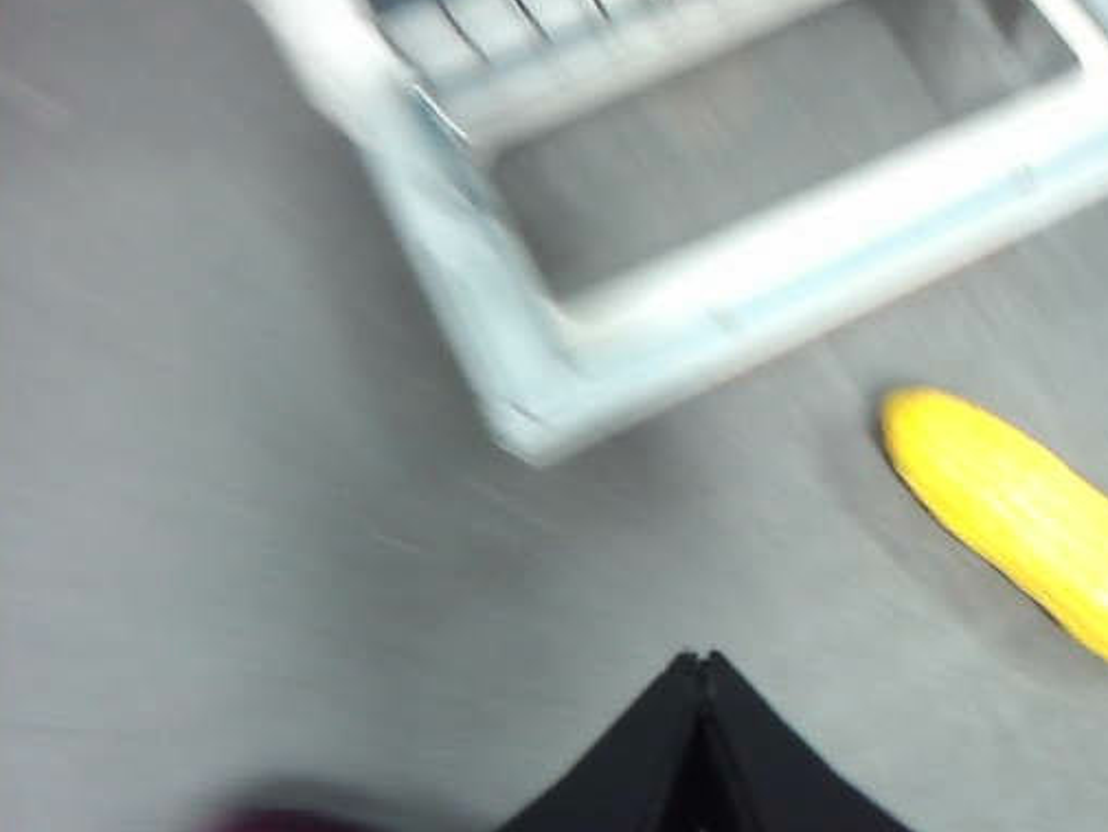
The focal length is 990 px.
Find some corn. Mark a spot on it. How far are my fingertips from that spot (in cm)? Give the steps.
Where the fingertips would meet: pixel (706, 724), depth ≈ 12.3 cm
Corn: pixel (1056, 532), depth ≈ 32.7 cm
Ahead = object depth − fingertip depth = 32.7 − 12.3 = 20.4 cm
Right of the fingertips ≈ 11.6 cm
Down from the fingertips ≈ -1.4 cm
Total distance = √(ahead² + right² + down²) = √(20.4² + 11.6² + (-1.4)²) = 23.5 cm
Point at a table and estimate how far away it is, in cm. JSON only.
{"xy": [220, 527], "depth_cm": 36.0}
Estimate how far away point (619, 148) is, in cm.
40.6
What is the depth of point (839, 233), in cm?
34.6
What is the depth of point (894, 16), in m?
0.426
